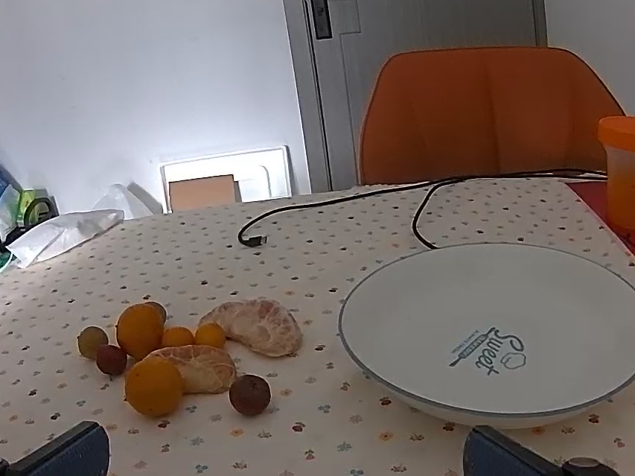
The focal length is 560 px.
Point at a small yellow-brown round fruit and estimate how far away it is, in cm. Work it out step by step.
Pixel: (153, 382)
Opposite edges: (125, 388), (184, 388)
Size in the image = 184 − 125 = 59 px
True size ≈ 3.8 cm
Depth = focal length × true size / size in the image = 560 × 3.8 / 59 = 36.1 cm
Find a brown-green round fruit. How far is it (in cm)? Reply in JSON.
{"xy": [249, 392], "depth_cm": 33.6}
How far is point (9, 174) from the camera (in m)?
1.969
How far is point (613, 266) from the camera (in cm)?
42.1
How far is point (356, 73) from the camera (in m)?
1.737
